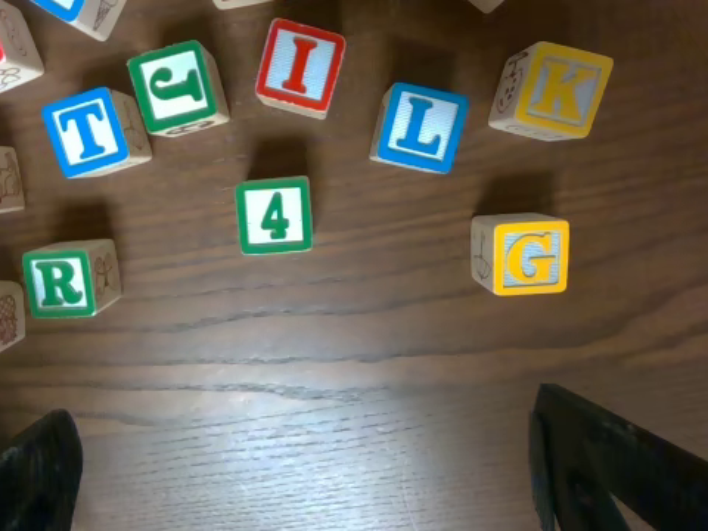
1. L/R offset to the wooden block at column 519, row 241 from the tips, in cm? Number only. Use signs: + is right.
9.2
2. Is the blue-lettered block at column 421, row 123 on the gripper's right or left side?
right
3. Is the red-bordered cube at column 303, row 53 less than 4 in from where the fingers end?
no
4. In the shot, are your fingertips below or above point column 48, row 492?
above
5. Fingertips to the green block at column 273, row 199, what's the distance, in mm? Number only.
118
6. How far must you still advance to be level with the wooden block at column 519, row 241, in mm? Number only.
108
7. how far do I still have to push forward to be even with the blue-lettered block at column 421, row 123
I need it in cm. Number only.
12.0
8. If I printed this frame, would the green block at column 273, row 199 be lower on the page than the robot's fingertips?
no
